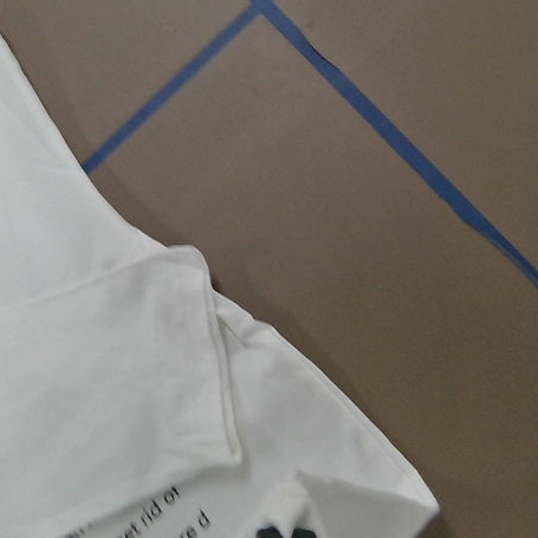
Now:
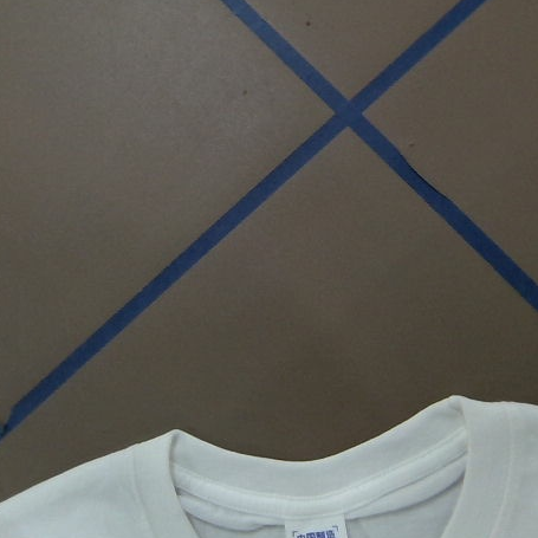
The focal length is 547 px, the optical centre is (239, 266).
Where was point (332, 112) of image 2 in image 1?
[249, 2]
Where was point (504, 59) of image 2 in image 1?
out of view
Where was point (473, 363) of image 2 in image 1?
[345, 204]
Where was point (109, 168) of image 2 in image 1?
[73, 58]
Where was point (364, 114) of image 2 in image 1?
[275, 1]
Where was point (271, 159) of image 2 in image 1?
[197, 43]
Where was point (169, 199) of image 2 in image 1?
[116, 80]
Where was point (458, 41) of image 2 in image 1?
out of view
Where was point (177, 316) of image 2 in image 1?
[114, 171]
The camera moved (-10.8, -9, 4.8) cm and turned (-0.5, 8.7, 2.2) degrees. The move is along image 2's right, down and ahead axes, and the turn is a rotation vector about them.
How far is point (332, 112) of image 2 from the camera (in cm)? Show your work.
Same point in image 1: (249, 2)
Lens distortion: small
With the camera's turn undone = (249, 2) rotated by (0.5, -8.7, -2.2) degrees = (155, -5)
Disparity in x = 155 - 332 = -177 px
Pixels from centre = 155 - 239 = -84 px
Depth = (focal length × move right - pixels from centre × move ahead) / disparity = (547 × (-10.8) - (-84) × 4.8) / (-177) = (-5907.6 - (-403.2)) / (-177) = -5504.4 / (-177) = 31.1 cm
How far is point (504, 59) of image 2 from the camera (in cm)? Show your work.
Same point in image 1: out of view, so can't triangulate
Estimated depth ≈ 30.0 cm
